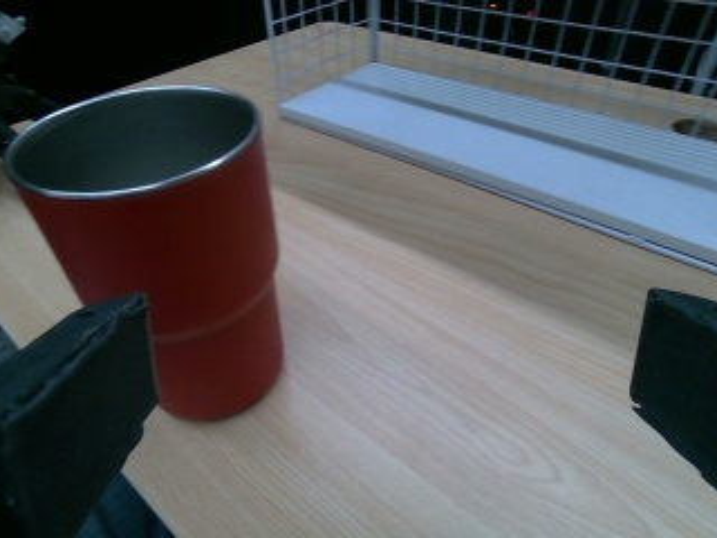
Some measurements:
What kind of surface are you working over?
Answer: It is a light-coloured tabletop with a wood-grain pattern.
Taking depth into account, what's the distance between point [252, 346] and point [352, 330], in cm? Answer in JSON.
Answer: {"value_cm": 7.6}
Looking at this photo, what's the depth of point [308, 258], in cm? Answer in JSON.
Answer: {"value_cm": 32.0}
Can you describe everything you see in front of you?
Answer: A red tumbler with a bare metal rim stands open and upright on a light wood-grain tabletop, to the left of the view. Behind it is a white wire rack with a flat, pale base, and the background beyond the table is dark. Two dark gripper fingers reach in from the left and right edges.
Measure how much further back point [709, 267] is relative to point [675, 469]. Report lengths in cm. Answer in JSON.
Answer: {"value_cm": 9.1}
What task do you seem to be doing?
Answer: Probably reaching to grasp a tumbler
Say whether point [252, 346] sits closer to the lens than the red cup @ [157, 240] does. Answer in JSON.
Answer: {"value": false}
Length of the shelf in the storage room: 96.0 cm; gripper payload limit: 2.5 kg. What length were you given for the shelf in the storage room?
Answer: 96.0 cm
